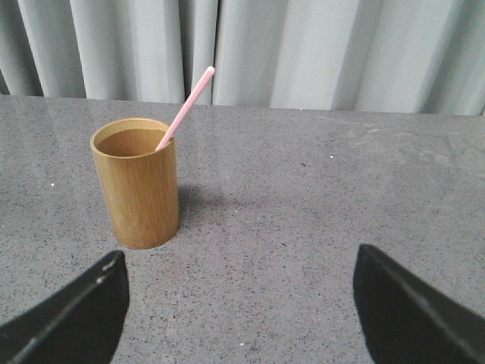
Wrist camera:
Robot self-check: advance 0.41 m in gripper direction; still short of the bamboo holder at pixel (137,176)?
No.

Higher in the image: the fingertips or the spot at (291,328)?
The fingertips.

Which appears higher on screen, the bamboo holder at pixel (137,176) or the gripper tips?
The bamboo holder at pixel (137,176).

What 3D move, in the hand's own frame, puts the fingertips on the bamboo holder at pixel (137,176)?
0.104 m left; 0.059 m down; 0.240 m forward.

